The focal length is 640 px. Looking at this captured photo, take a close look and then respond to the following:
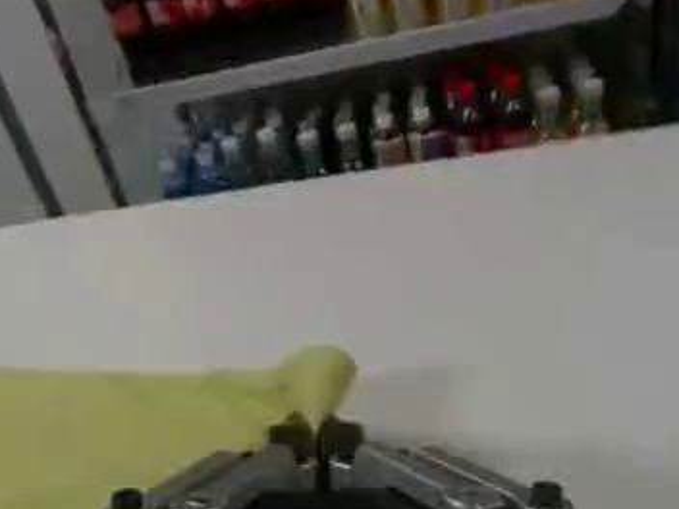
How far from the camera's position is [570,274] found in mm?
310

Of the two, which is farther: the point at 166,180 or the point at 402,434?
the point at 166,180

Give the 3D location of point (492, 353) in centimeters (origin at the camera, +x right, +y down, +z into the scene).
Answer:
(6.4, 4.2, 27.1)

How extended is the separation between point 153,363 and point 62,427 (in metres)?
0.053

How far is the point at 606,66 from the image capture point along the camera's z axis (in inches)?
46.33

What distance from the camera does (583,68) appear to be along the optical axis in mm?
1191

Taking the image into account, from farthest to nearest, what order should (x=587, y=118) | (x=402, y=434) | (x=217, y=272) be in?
(x=587, y=118) → (x=217, y=272) → (x=402, y=434)

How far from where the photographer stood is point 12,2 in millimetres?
1728

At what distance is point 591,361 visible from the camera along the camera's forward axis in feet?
0.837

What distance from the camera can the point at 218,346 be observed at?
31.7 cm

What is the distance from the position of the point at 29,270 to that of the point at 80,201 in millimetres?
1693

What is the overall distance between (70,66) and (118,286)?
2.802ft

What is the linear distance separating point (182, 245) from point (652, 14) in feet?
2.788

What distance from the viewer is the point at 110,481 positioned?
0.245 m

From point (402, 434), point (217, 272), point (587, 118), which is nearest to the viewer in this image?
point (402, 434)

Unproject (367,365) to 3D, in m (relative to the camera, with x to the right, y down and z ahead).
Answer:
(0.012, 0.049, 0.281)

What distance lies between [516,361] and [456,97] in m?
0.962

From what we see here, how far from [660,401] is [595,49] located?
3.722ft

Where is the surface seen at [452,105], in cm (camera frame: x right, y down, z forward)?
(19.8, -26.3, 117.3)

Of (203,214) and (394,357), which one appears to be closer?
(394,357)

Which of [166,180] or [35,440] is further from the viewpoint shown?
[166,180]

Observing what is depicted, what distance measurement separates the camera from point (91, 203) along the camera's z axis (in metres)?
2.008

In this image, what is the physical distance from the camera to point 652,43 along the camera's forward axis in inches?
38.95
